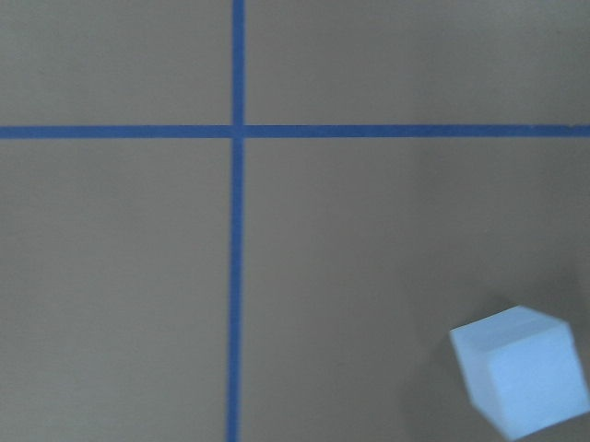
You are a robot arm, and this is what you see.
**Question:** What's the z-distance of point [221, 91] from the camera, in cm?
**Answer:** Estimated at 32 centimeters.

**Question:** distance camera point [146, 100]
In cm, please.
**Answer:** Estimated at 32 centimeters.

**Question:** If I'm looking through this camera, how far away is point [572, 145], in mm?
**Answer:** I'd estimate 337 millimeters.

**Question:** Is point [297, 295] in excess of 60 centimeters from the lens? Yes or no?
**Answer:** no

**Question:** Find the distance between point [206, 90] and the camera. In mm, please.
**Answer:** 324 millimeters or so.

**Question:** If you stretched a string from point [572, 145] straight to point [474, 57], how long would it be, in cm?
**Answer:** About 10 centimeters apart.

